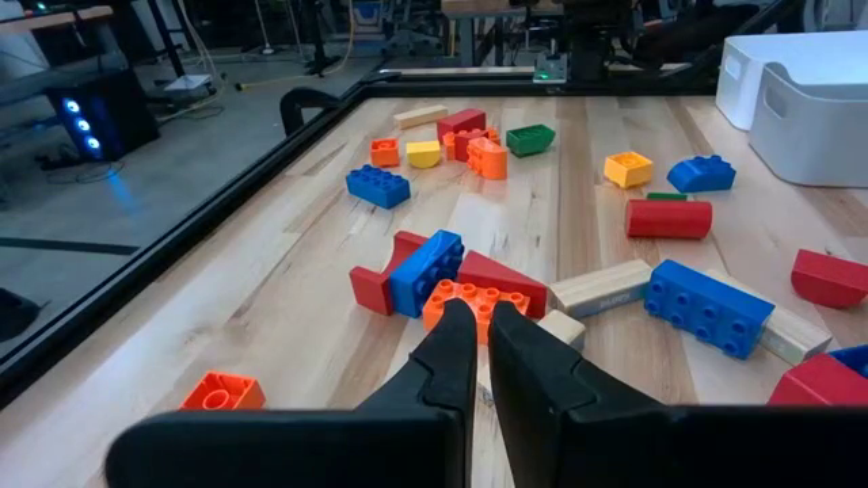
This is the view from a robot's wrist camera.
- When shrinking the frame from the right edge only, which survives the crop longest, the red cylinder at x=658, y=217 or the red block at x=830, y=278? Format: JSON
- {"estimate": "the red cylinder"}
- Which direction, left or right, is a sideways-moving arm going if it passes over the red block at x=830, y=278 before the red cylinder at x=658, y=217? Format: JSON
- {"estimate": "left"}
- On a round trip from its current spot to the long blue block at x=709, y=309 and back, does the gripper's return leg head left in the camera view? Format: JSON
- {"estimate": "yes"}
